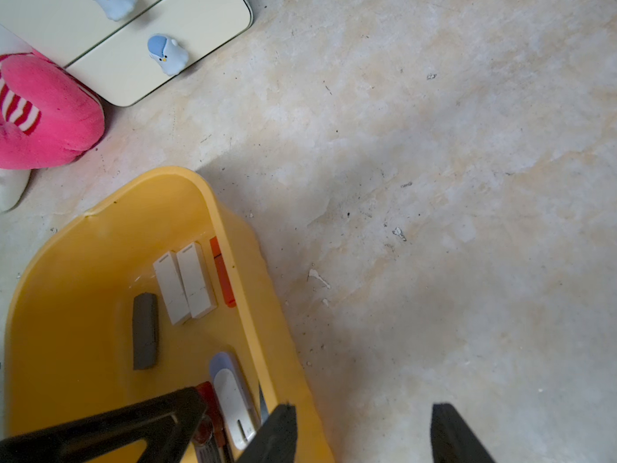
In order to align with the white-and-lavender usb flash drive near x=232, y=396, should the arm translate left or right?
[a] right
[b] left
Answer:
b
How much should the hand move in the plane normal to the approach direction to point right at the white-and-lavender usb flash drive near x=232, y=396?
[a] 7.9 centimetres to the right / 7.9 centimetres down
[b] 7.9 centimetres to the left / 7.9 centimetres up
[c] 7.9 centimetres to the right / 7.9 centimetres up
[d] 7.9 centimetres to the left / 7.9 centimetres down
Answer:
d
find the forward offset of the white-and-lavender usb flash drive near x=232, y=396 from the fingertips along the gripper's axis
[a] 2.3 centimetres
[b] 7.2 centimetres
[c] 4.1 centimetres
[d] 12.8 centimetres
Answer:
b
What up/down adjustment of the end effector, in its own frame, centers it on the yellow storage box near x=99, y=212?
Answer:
1.7 centimetres up.
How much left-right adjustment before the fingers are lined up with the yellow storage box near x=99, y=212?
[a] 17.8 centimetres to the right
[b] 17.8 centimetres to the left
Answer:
b
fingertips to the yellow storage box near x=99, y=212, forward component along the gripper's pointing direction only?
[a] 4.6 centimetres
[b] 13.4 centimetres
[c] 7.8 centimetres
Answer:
b
